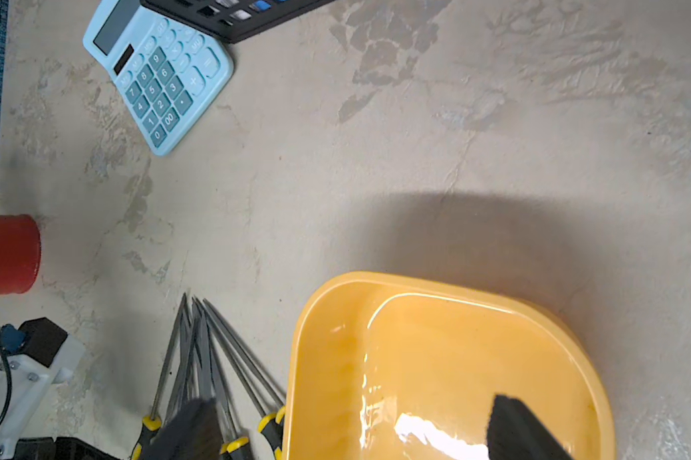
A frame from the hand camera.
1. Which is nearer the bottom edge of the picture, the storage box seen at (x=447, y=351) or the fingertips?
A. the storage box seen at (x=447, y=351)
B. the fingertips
B
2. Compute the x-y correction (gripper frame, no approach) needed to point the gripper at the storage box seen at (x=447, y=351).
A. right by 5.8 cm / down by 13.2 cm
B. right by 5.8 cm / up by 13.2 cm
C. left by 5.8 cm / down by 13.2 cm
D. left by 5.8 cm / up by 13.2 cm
A
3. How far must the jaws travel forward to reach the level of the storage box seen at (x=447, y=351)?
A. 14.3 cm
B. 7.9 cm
A
